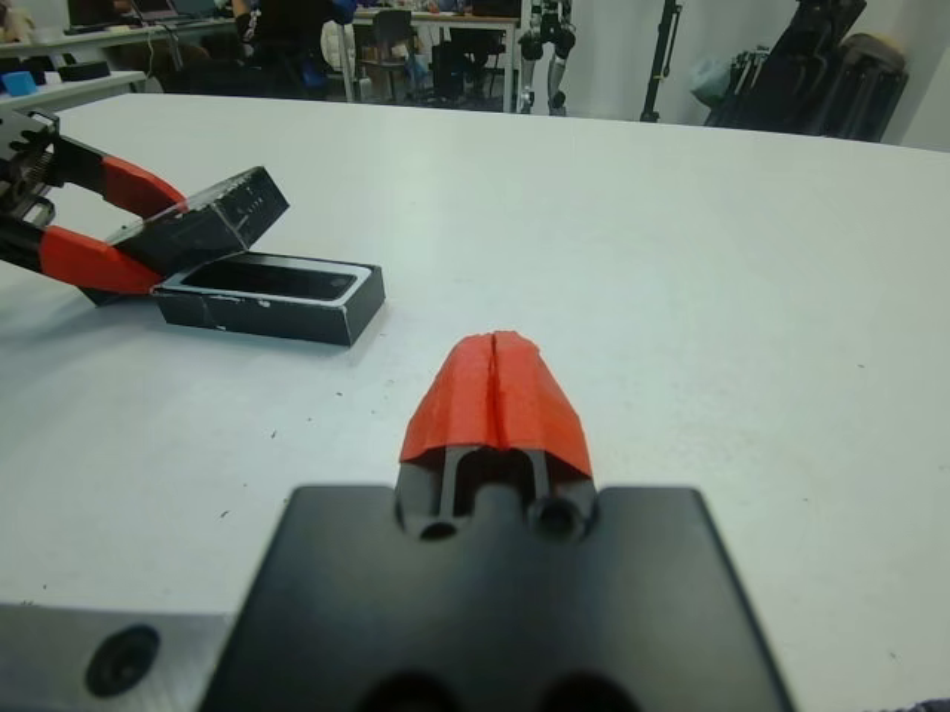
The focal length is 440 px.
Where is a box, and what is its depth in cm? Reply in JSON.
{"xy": [269, 315], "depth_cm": 21.8}
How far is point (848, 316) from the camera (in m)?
0.253
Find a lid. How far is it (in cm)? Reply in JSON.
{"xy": [210, 218], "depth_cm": 22.1}
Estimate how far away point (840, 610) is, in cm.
13.2
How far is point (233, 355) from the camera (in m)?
0.215
